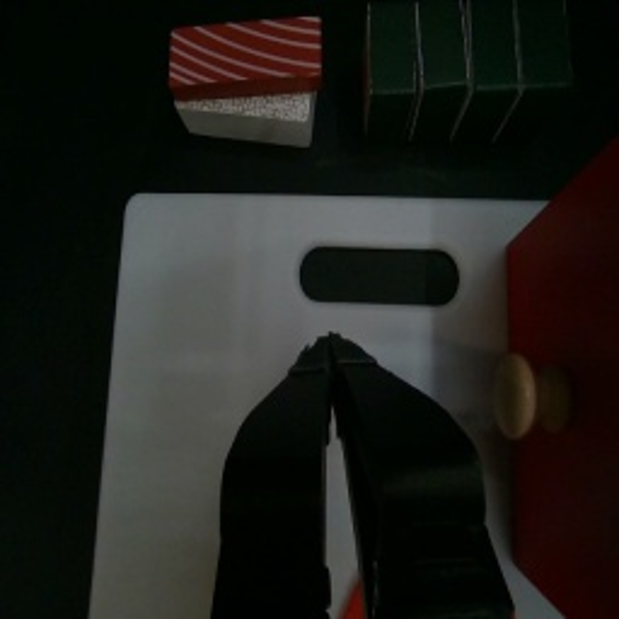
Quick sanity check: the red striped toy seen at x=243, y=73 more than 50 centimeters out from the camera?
no
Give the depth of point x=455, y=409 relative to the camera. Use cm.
19.4 centimeters
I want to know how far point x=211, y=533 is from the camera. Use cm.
19.7 centimeters
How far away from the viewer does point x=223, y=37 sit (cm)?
20.1 centimeters
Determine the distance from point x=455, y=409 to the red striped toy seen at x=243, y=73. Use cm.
17.2 centimeters
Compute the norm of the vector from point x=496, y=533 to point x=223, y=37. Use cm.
23.8 centimeters
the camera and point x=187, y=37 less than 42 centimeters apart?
yes
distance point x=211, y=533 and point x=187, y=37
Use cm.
19.9 centimeters
